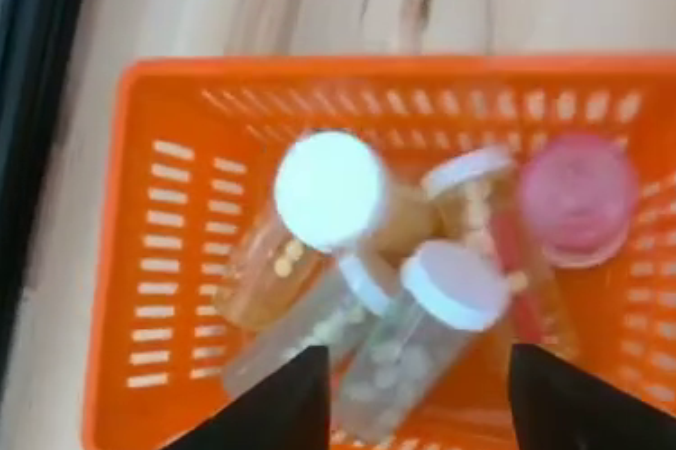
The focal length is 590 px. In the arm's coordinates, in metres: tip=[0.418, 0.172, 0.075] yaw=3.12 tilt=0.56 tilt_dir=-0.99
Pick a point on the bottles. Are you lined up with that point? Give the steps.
Bottles: pixel (413, 308)
Going straight down, the gripper lands at: (483, 358)
Offset right in the image ~ -0.009 m
Offset up in the image ~ 0.013 m
Image right, in the arm's axes = (cos(yaw), sin(yaw)) = (cos(3.12), sin(3.12)) = (-1.000, 0.022)
Image up, in the arm's axes = (-sin(yaw), cos(yaw)) = (-0.022, -1.000)
Move = offset right * image right + offset up * image up = -0.009 * (-1.000, 0.022) + 0.013 * (-0.022, -1.000) = (0.009, -0.013) m
New position = tip + move = (0.418, 0.172) + (0.009, -0.013) = (0.427, 0.159) m
Distance to move = sqrt(0.009**2 + (-0.013)**2) = 0.016 m
Lined up (within 0.02 m)? 0.016 < 0.02, so yes
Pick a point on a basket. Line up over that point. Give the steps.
Basket: pixel (154, 211)
Going straight down, the gripper lands at: (483, 358)
Offset right in the image ~ -0.086 m
Offset up in the image ~ 0.042 m
Image right, in the arm's axes = (cos(yaw), sin(yaw)) = (cos(3.12), sin(3.12)) = (-1.000, 0.022)
Image up, in the arm's axes = (-sin(yaw), cos(yaw)) = (-0.022, -1.000)
Move = offset right * image right + offset up * image up = -0.086 * (-1.000, 0.022) + 0.042 * (-0.022, -1.000) = (0.085, -0.044) m
New position = tip + move = (0.418, 0.172) + (0.085, -0.044) = (0.503, 0.128) m
Distance to move = sqrt(0.085**2 + (-0.044)**2) = 0.096 m
Lined up before the move (within 0.02 m)? 0.096 >= 0.02, so no
